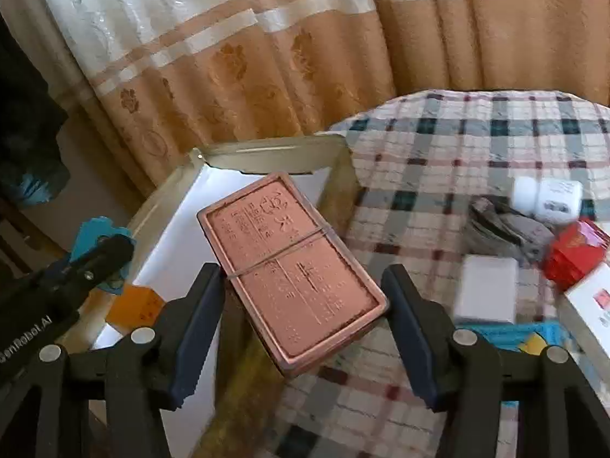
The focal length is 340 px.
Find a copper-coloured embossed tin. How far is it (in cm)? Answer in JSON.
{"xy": [308, 298], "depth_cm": 10.4}
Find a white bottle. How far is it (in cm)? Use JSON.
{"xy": [553, 200], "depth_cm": 18.9}
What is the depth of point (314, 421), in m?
0.169
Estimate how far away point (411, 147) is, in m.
0.332
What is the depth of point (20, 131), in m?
0.533
